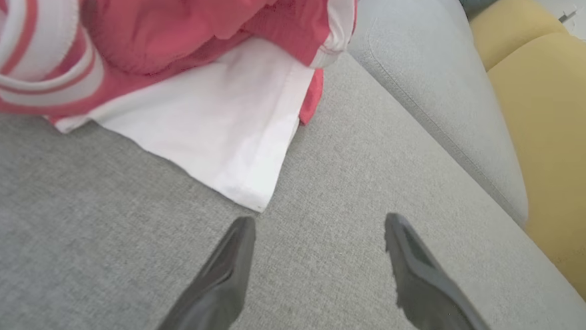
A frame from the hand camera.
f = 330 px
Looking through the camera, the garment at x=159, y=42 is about 6.0 inches away.
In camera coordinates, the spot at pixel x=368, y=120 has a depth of 12.1 inches.
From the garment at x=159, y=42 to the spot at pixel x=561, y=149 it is 39.1 inches.
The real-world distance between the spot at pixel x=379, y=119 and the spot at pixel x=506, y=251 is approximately 8.0 inches.
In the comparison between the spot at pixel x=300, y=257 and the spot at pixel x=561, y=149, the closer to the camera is the spot at pixel x=300, y=257.
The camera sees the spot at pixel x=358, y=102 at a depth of 12.5 inches.
